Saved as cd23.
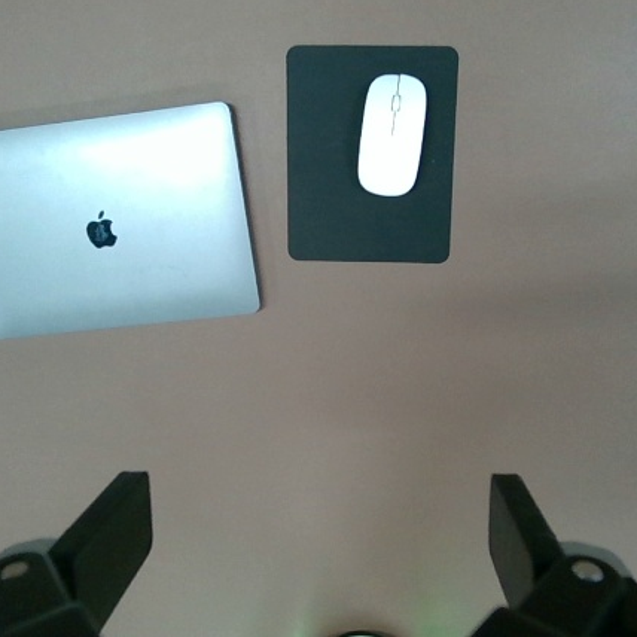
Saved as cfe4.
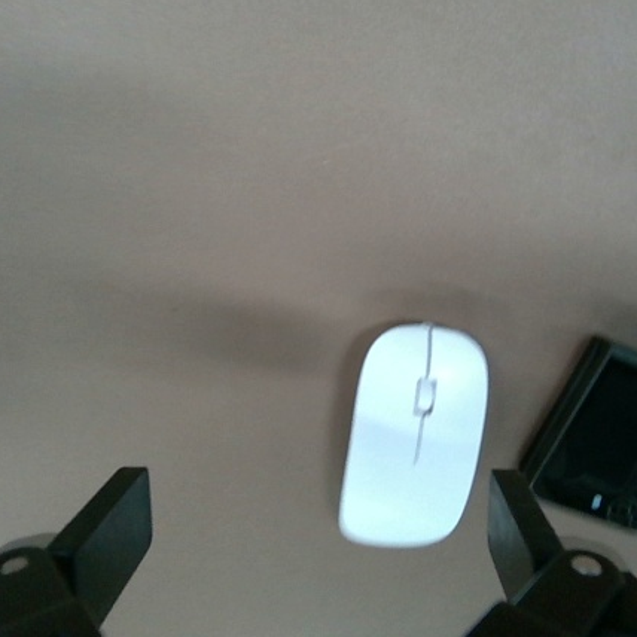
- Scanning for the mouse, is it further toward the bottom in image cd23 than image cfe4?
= no
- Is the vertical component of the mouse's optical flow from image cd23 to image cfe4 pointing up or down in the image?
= down
